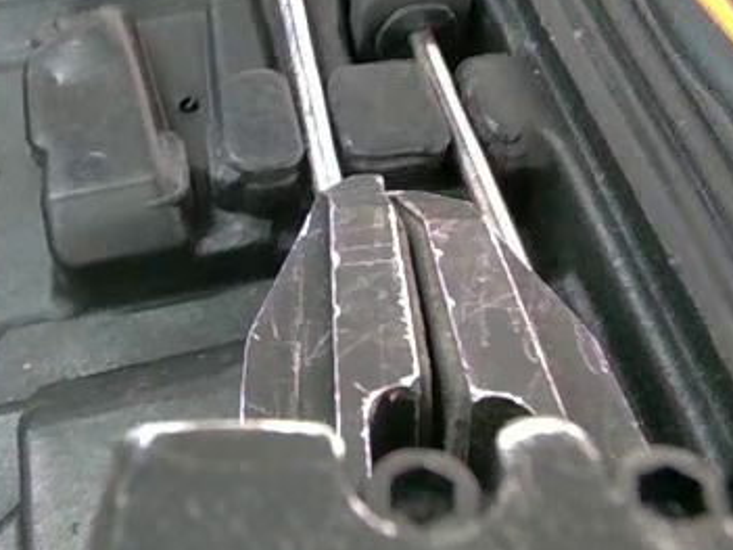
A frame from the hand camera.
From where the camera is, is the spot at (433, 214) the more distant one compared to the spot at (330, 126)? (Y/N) N
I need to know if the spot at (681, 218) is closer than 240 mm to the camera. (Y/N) Y
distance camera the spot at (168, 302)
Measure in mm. That's 135 mm.
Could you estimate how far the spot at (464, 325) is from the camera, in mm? Approximately 70 mm.
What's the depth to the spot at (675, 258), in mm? About 116 mm.
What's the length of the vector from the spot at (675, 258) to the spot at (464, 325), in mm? I'd say 58 mm.
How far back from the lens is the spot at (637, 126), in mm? That's 128 mm.
